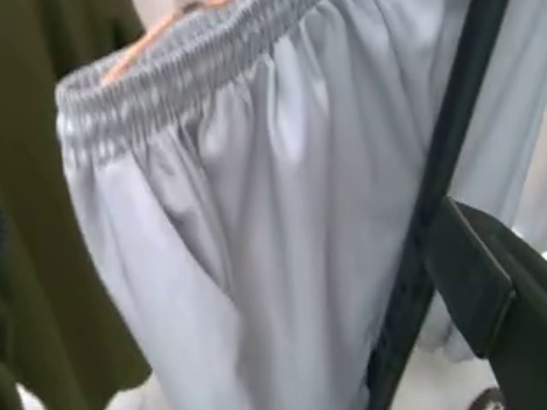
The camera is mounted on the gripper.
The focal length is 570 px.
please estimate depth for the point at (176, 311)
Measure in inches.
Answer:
about 12.8 inches
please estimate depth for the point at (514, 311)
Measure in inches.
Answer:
about 6.7 inches
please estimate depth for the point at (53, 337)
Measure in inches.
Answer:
about 19.4 inches
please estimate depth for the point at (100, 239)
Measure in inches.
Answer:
about 11.8 inches
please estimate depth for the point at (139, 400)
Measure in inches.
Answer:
about 43.6 inches
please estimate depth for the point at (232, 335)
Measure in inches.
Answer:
about 13.8 inches
